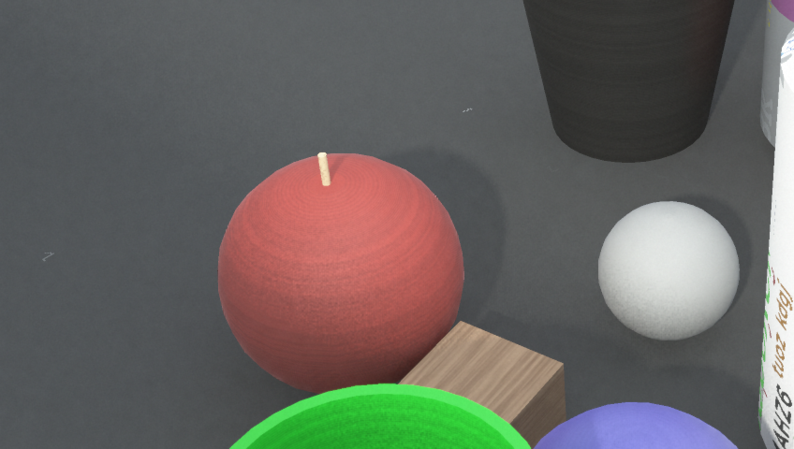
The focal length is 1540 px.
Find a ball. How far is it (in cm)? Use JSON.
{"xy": [669, 270], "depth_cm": 45.2}
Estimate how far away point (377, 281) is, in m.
0.433
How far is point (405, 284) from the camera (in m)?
0.436
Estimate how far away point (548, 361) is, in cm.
43.9
